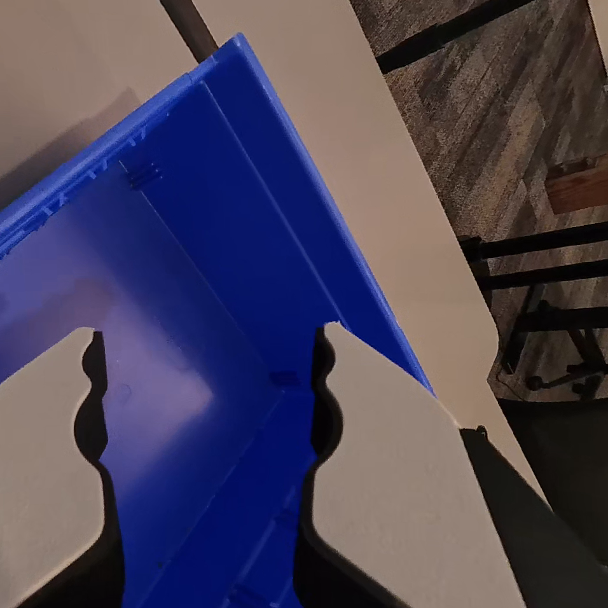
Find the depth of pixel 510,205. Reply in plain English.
From where the picture was taken, pixel 510,205 is about 2572 millimeters away.
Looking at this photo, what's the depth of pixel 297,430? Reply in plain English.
Along the camera's viewing axis, pixel 297,430 is 318 millimeters out.
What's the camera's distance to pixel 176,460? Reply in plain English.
From where the picture was taken, pixel 176,460 is about 281 millimeters away.
